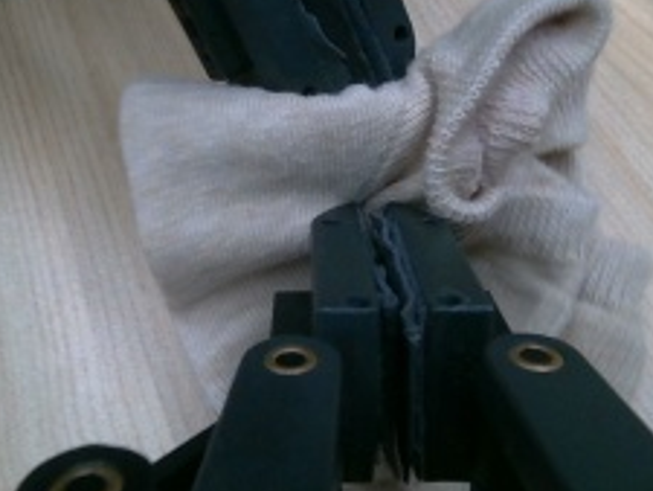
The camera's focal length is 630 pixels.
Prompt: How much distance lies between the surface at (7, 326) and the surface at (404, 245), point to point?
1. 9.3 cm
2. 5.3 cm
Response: 1. 9.3 cm

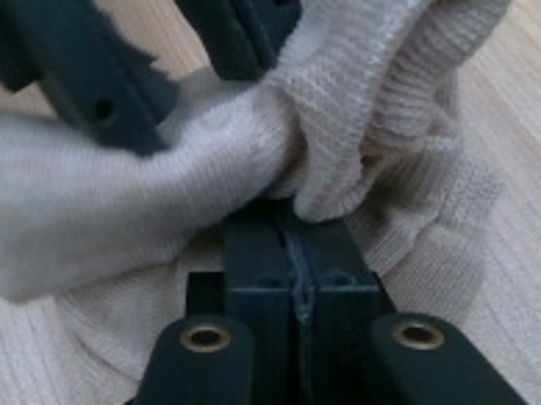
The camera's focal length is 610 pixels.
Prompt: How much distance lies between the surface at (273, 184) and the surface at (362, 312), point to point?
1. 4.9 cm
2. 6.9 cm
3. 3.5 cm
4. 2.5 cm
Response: 4. 2.5 cm

